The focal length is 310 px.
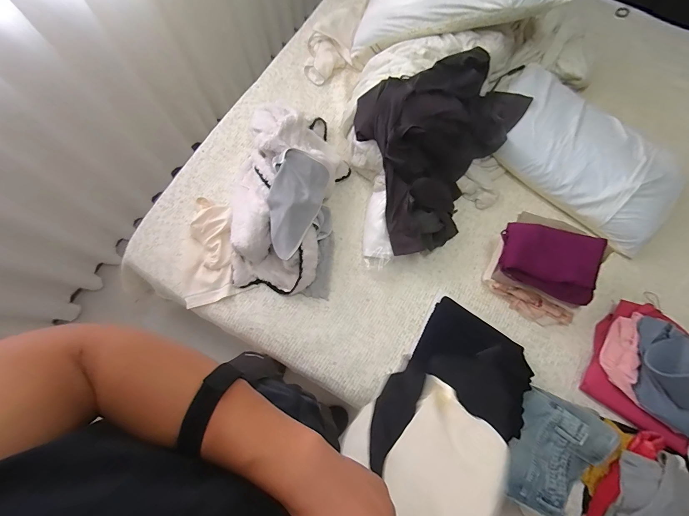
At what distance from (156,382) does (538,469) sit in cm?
92.1

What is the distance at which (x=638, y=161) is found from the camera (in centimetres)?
96.7

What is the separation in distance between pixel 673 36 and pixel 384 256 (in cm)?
160.9

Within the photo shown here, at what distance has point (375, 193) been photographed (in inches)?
38.93

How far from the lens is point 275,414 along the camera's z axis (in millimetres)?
279

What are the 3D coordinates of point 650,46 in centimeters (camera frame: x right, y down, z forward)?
(127.3, -88.0, 127.9)

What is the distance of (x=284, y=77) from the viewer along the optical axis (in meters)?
1.191

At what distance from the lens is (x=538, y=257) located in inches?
31.31

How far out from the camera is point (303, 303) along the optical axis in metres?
0.938

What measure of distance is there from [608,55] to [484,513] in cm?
172.4

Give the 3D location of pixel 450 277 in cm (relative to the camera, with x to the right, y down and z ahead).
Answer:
(33.5, 6.1, 97.6)

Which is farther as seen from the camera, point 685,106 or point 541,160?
point 685,106

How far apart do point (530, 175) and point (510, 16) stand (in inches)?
19.88

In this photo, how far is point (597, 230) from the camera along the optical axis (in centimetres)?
99.8

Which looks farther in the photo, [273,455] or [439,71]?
[439,71]

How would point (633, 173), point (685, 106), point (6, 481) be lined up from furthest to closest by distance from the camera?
point (685, 106), point (633, 173), point (6, 481)

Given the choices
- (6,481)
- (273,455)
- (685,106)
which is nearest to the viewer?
(6,481)

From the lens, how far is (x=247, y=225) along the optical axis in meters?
0.868

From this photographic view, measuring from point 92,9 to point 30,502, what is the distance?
1.428 m

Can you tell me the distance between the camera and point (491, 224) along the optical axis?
3.404 ft

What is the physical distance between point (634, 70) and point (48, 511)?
1941 mm

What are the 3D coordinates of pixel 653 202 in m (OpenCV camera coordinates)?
(0.936, -0.168, 0.932)

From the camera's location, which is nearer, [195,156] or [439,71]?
[439,71]
